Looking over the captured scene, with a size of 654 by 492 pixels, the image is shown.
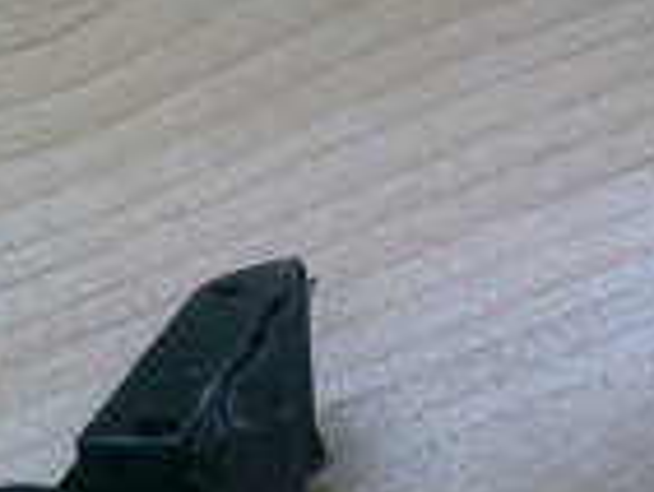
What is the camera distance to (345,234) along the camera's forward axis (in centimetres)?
12.4

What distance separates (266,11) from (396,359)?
58mm

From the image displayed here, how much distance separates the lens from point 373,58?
13.9 cm

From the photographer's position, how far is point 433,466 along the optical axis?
0.107 m

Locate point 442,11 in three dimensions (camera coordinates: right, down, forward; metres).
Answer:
(0.017, -0.033, 0.142)

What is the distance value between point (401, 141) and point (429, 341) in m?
0.029

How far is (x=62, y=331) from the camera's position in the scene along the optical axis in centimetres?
12.2

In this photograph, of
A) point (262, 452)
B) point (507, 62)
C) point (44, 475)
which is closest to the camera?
point (262, 452)

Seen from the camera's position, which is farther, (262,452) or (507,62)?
(507,62)

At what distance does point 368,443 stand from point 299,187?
3.5cm

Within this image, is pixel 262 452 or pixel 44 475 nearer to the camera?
pixel 262 452

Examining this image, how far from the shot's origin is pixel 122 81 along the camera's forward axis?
5.59 inches

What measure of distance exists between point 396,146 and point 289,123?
15 millimetres

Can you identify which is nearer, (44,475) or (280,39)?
(44,475)

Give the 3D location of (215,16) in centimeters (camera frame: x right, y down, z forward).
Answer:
(-1.5, -3.2, 14.6)

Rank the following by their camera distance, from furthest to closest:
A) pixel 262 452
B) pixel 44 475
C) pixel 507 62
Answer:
pixel 507 62 > pixel 44 475 > pixel 262 452

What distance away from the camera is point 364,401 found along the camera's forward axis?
0.112 m

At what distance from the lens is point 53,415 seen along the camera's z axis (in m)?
0.116

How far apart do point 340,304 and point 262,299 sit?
32mm

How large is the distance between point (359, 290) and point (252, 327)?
0.037 meters

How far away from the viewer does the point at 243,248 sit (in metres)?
0.125

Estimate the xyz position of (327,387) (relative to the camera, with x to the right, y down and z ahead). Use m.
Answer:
(0.000, 0.016, 0.114)

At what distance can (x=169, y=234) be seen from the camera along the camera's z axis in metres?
0.127
